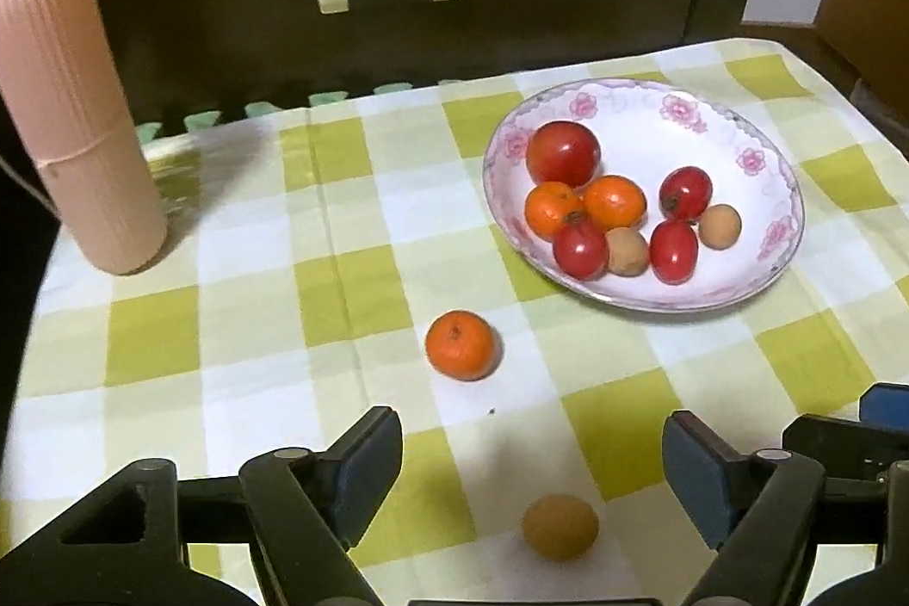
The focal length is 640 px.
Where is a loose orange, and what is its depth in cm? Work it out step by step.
Position in the image: (461, 346)
Edge pixels: (431, 325), (496, 369)
Apparent size = sqrt((496 - 431)**2 + (369 - 325)**2) = 78 px
Actual size ~ 3.6 cm
Distance from the camera = focal length * actual size / apparent size = 640 * 3.6 / 78 = 29.5 cm
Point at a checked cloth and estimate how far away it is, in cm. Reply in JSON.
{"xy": [281, 253], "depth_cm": 33.5}
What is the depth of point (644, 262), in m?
0.330
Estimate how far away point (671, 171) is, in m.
0.356
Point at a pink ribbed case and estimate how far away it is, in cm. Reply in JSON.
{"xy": [67, 107], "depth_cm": 22.4}
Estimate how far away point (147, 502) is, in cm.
7.6
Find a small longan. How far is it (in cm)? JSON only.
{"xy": [560, 526], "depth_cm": 24.1}
